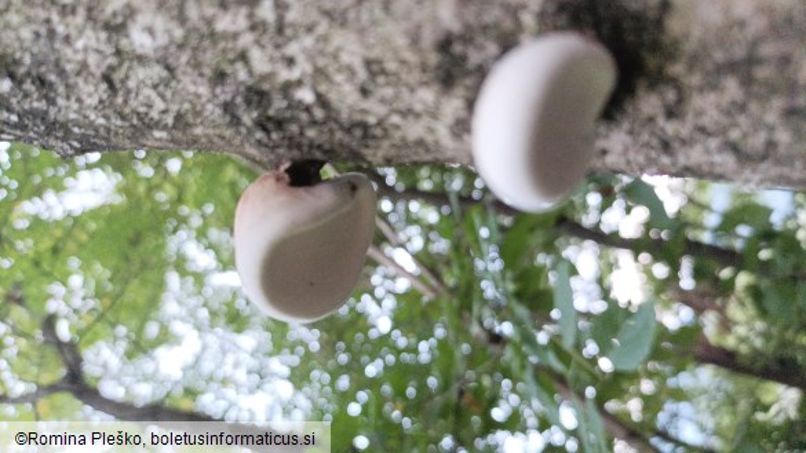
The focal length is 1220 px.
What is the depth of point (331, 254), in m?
1.007
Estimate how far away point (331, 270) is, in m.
1.018
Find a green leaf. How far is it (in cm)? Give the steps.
Position in the image: (565, 304)
Edges: (562, 260), (569, 347)
Size in the image = sqrt((569 - 562)**2 + (347 - 260)**2) = 87 px
True size ~ 8.0 cm
Distance from the camera = focal length * true size / size in the image = 1220 * 8.0 / 87 = 112.2 cm
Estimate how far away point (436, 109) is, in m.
0.876
